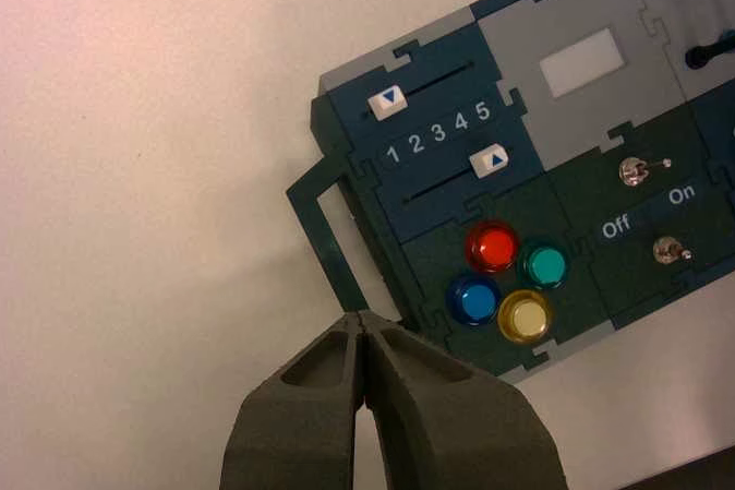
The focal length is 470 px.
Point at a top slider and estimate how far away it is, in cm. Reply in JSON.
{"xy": [388, 103], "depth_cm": 26.1}
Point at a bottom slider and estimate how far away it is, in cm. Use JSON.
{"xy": [489, 162], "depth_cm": 26.7}
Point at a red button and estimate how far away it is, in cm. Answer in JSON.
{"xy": [494, 247], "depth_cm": 27.4}
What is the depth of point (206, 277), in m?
0.361
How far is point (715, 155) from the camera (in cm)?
28.8
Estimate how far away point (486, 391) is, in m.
0.083
